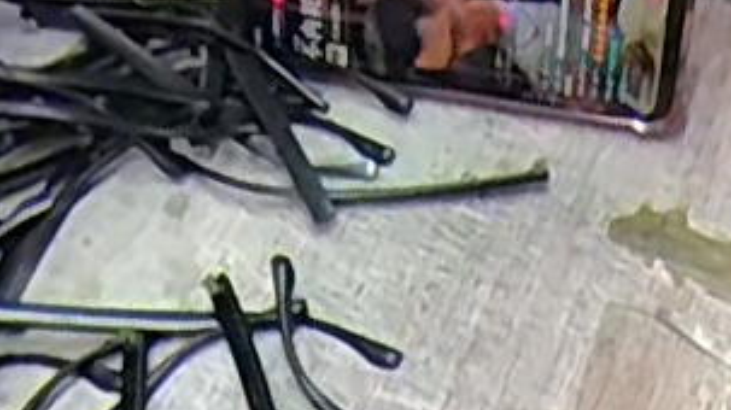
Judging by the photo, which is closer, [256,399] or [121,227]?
[256,399]

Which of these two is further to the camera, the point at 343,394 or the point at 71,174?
the point at 71,174

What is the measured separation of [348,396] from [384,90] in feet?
0.42

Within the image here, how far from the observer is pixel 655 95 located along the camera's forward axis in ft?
1.54

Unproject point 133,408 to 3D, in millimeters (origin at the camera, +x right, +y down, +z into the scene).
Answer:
(-71, 63, 424)

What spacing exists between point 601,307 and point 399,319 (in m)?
0.07

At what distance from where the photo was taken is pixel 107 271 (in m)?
0.47

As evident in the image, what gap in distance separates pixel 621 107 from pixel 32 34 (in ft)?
0.76

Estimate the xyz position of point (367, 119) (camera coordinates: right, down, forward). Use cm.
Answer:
(0.1, -3.1, 49.4)

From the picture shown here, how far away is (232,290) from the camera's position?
0.45m

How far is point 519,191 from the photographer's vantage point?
0.47 metres

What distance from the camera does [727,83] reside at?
0.49m

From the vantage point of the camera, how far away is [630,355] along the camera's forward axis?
0.42 metres

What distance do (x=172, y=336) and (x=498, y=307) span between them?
0.10 meters

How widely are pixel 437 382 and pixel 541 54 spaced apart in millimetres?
125

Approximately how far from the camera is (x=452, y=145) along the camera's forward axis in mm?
486

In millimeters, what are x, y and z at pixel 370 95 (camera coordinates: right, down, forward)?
(2, -40, 496)

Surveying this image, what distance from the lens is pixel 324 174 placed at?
479 mm

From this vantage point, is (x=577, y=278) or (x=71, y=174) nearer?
(x=577, y=278)

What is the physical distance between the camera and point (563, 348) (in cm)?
42.6
